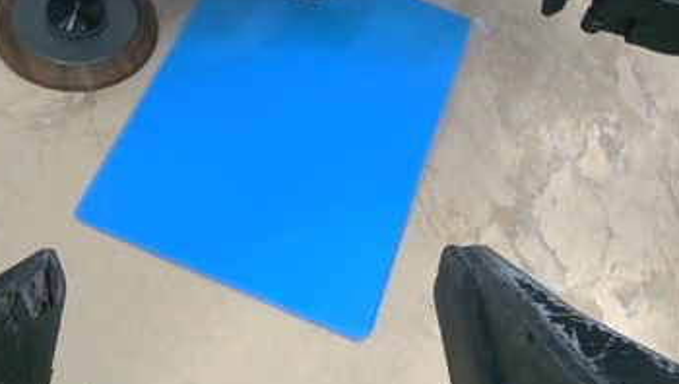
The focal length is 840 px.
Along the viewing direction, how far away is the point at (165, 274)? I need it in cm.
41.5 centimeters
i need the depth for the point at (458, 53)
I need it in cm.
53.0 centimeters
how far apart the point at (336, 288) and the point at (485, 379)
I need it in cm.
30.3 centimeters
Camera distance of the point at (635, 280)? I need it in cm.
48.3 centimeters
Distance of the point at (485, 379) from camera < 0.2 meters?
Yes
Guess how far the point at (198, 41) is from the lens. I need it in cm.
48.6 centimeters
